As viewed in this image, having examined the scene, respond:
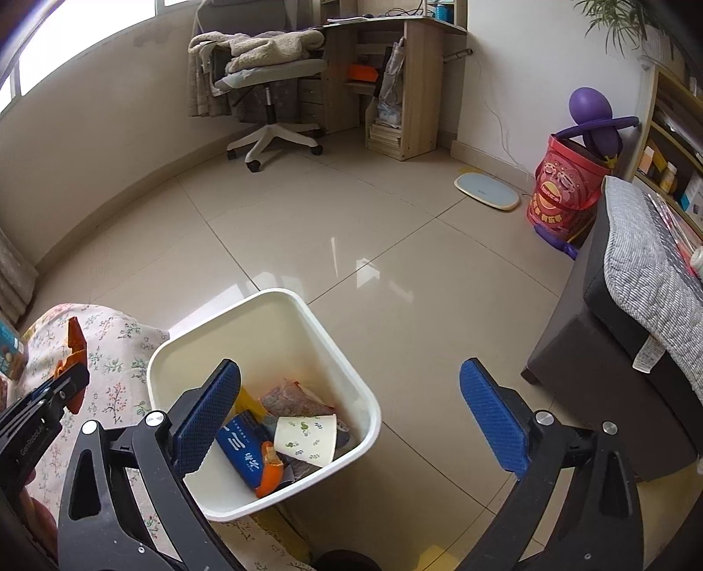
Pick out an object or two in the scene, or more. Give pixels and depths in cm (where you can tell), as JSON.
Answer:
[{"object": "bin", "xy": [304, 312], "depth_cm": 30.4}, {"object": "paper cup", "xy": [306, 439], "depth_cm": 31.4}, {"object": "red bucket", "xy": [558, 198], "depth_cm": 69.0}, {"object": "dropped orange peel", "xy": [269, 475], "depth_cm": 28.7}, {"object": "dark sofa", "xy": [615, 374]}, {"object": "blue packet", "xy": [244, 450], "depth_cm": 31.1}]

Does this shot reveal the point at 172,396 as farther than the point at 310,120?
No

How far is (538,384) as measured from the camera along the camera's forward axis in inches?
18.71

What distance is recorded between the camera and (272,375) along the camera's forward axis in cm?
40.5

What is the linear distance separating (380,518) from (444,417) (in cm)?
23.1

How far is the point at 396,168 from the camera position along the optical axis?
3.693ft

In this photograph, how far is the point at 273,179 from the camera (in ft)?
3.592

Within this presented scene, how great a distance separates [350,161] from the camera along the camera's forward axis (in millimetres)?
1181

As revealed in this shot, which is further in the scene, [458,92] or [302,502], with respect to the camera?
[458,92]

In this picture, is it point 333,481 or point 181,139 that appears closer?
point 333,481

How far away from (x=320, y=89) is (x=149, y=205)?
1.151 metres

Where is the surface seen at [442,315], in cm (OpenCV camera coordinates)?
(21.5, 6.7, 61.7)

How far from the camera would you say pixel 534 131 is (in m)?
0.819

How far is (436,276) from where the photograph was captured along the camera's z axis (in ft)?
2.296

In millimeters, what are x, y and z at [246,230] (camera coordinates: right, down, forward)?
(-358, -194, 861)

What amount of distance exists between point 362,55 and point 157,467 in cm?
185.6

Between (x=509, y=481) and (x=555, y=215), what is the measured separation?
84.4cm

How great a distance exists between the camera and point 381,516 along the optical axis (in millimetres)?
341
